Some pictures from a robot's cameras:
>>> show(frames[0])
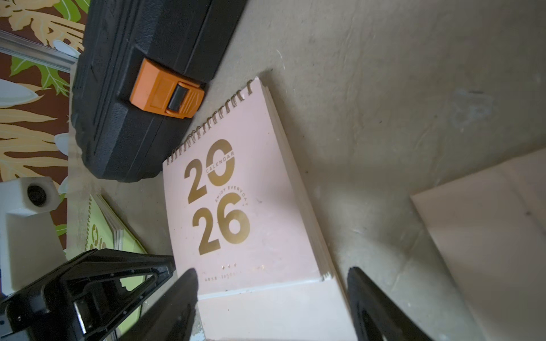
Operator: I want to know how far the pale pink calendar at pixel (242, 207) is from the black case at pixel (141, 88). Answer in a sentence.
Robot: I'd say 121 millimetres.
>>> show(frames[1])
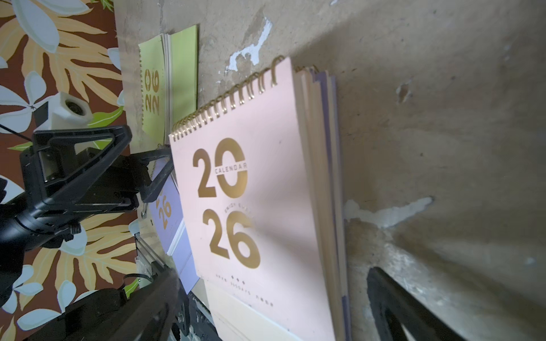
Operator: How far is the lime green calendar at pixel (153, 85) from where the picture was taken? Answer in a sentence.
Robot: That's 328 millimetres.
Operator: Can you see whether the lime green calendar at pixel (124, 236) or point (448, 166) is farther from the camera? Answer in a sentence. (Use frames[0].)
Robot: The lime green calendar at pixel (124, 236), it's more distant.
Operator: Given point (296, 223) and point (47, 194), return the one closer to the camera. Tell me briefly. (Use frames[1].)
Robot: Closer: point (296, 223)
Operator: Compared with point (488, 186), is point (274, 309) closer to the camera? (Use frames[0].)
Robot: nope
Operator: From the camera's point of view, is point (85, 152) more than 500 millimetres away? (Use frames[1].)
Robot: nope
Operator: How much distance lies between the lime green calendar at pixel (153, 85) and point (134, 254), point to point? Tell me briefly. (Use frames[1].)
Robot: Close to 548 millimetres.
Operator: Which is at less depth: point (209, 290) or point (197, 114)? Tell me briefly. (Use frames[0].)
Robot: Going with point (209, 290).
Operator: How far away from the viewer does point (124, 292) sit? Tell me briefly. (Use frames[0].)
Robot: About 194 millimetres.
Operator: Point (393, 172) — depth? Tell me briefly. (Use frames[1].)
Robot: About 108 millimetres from the camera.
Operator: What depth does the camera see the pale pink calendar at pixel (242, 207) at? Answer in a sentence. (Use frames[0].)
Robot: It's about 146 millimetres away.
